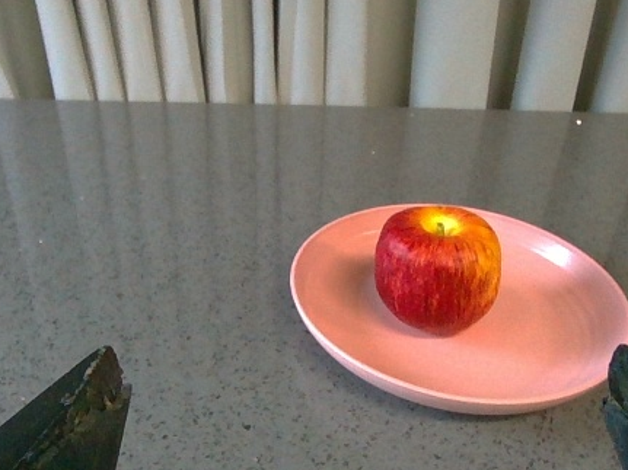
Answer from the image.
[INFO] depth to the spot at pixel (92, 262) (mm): 408
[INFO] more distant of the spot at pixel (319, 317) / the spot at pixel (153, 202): spot at pixel (153, 202)
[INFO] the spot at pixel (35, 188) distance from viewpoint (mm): 511
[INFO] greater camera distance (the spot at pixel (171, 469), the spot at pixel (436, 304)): spot at pixel (436, 304)
